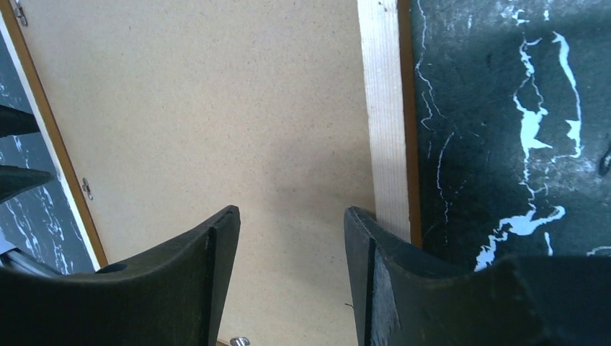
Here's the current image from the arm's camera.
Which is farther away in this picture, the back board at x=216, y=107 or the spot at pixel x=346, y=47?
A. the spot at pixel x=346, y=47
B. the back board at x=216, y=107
B. the back board at x=216, y=107
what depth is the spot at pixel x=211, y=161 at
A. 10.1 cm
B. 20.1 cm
B. 20.1 cm
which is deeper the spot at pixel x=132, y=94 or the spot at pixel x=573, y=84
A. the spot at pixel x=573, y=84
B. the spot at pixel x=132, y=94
B. the spot at pixel x=132, y=94
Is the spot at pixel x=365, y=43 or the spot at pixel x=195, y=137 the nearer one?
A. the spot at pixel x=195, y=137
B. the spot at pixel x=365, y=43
B. the spot at pixel x=365, y=43
